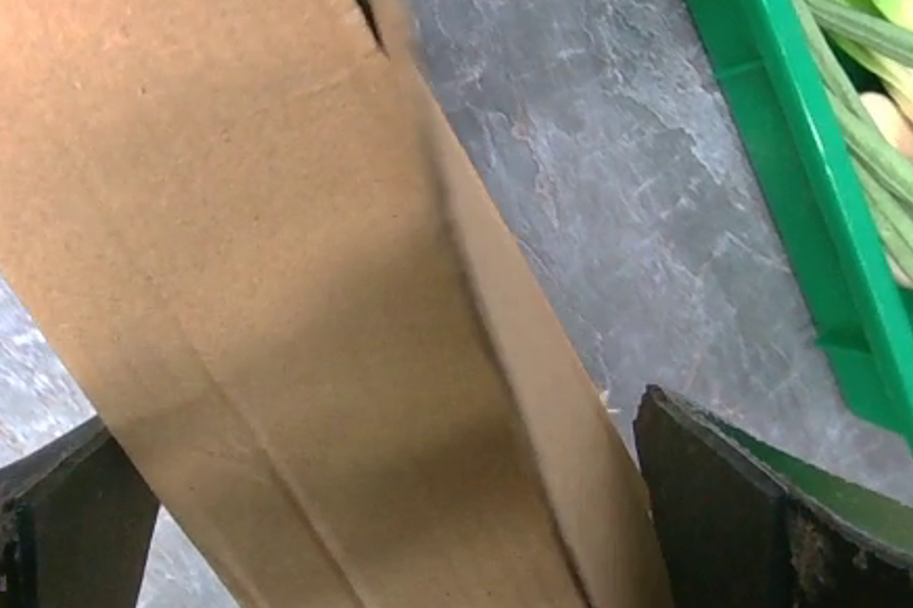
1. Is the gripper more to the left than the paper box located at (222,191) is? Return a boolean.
false
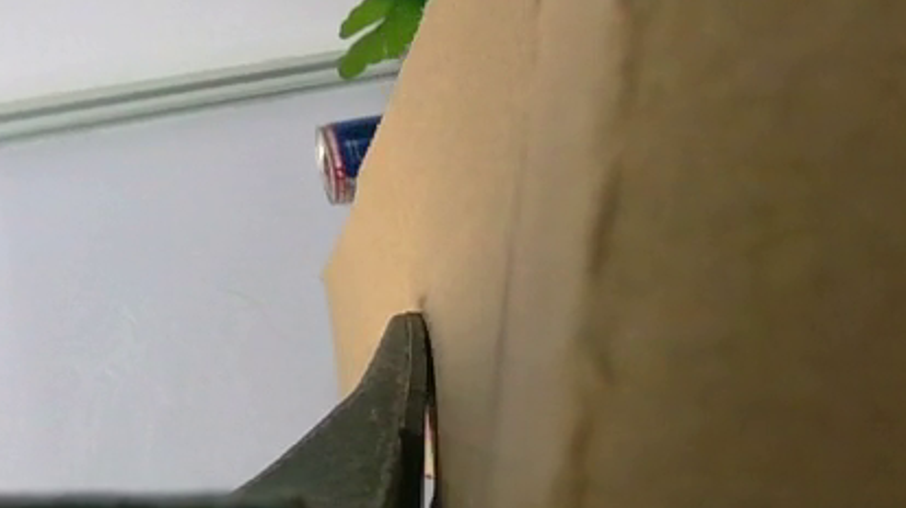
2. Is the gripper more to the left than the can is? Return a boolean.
false
